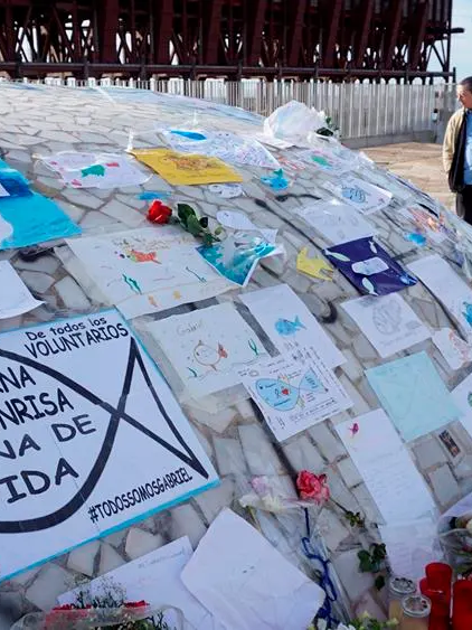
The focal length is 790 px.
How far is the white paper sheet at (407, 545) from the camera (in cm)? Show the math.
Opposite edges: (407, 521), (417, 580)
True size ≈ 24.1 cm
Size in pixels = √((417 - 407)² + (580 - 521)²) = 60 px
Distance from the camera = focal length × true size / size in pixels = 790 × 24.1 / 60 = 317.3 cm
